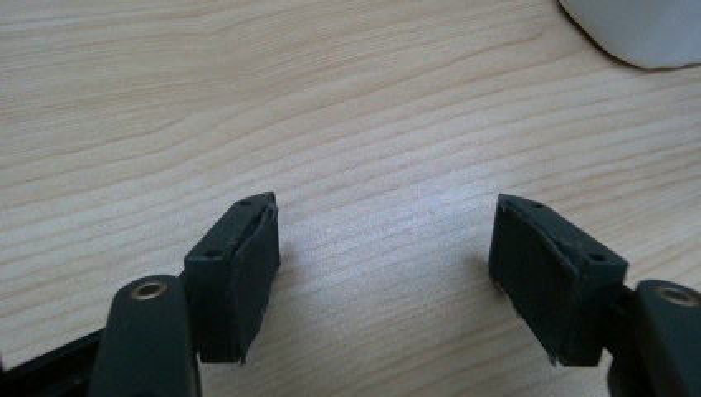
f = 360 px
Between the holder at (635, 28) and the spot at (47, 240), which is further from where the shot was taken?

Ranking the spot at (47, 240) and the holder at (635, 28) by depth, the farther comes out as the holder at (635, 28).

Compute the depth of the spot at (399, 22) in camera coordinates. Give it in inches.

The camera sees the spot at (399, 22) at a depth of 6.5 in.

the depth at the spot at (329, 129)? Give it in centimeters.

Looking through the camera, the spot at (329, 129) is about 13.3 cm away.

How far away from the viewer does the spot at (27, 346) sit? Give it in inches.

The spot at (27, 346) lies at roughly 3.7 in from the camera.

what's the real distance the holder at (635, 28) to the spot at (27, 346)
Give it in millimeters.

A straight line from the holder at (635, 28) to the spot at (27, 346) would be 237 mm long.

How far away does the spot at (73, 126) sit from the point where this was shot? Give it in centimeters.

In camera coordinates, the spot at (73, 126) has a depth of 13.1 cm.

